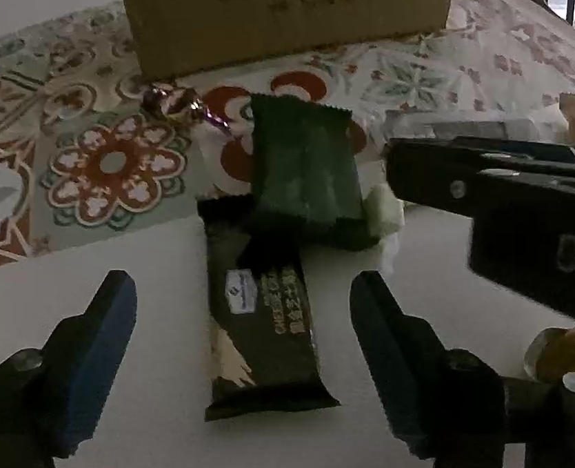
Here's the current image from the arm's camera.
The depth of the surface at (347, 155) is 19 centimetres.
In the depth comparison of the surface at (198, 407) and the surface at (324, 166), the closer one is the surface at (198, 407).
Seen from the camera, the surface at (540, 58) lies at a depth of 27 centimetres.
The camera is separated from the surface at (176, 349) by 15 centimetres.
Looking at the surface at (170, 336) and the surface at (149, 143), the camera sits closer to the surface at (170, 336).
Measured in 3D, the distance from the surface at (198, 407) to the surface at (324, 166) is 11 centimetres.
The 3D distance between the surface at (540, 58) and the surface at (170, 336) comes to 32 centimetres.
